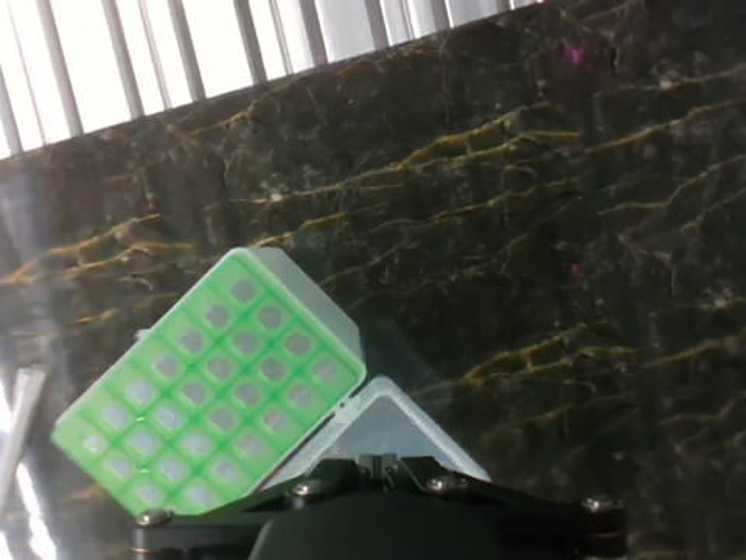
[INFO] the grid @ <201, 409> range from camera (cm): 32.5
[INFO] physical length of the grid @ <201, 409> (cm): 12.7
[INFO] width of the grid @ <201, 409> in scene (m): 0.084
